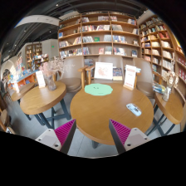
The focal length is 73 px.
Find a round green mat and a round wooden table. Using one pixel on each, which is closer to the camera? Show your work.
Round green mat: at (98, 89), depth ~ 64.2 cm
Round wooden table: at (100, 112), depth ~ 39.8 cm
Comparison: 39.8 < 64.2
Closer: round wooden table
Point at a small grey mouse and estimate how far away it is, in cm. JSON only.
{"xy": [134, 109], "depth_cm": 37.8}
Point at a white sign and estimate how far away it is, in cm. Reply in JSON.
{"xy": [104, 71], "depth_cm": 116.5}
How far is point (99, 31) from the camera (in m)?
1.452
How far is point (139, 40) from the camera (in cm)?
137.5
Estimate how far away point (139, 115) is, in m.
0.342
